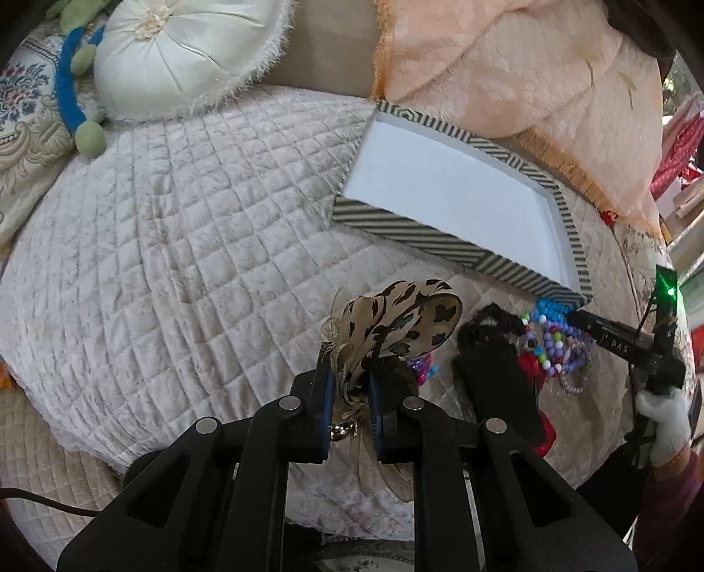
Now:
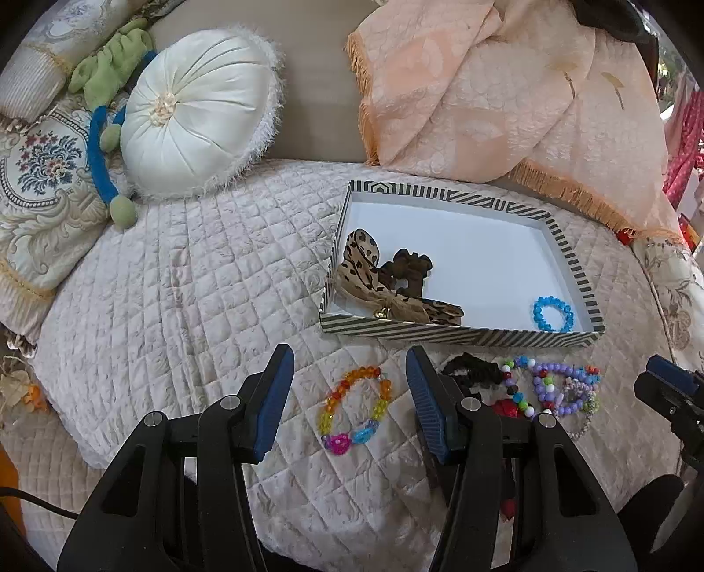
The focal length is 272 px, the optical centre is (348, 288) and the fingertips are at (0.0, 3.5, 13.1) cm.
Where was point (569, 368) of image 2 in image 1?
[570, 328]
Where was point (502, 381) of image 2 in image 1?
[523, 334]
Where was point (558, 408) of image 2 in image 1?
[564, 364]
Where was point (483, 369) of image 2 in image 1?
[508, 322]
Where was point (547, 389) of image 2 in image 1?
[556, 345]
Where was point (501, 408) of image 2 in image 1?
[526, 359]
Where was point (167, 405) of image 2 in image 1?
[160, 371]
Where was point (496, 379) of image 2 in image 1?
[519, 332]
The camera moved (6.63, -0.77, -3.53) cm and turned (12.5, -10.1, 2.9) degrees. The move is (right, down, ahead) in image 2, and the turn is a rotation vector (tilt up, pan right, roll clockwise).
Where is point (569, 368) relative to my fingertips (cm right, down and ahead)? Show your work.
In image 1: (570, 328)
Lens distortion: too large to triangulate
Depth by eye ≈ 21.0 cm
Right of the camera ≈ 23.7 cm
Down from the camera ≈ 8.6 cm
Offset = (right, down, depth) - fingertips = (23.7, 8.6, 21.0) - (0.0, 3.5, 13.1) = (23.7, 5.1, 7.9) cm
Would closing now pinch that exact spot? no
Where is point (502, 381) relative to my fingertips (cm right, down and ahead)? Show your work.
In image 1: (523, 334)
Lens distortion: too large to triangulate
Depth by eye ≈ 21.1 cm
Right of the camera ≈ 14.2 cm
Down from the camera ≈ 8.6 cm
Offset = (right, down, depth) - fingertips = (14.2, 8.6, 21.1) - (0.0, 3.5, 13.1) = (14.2, 5.1, 8.0) cm
Would closing now pinch that exact spot? no
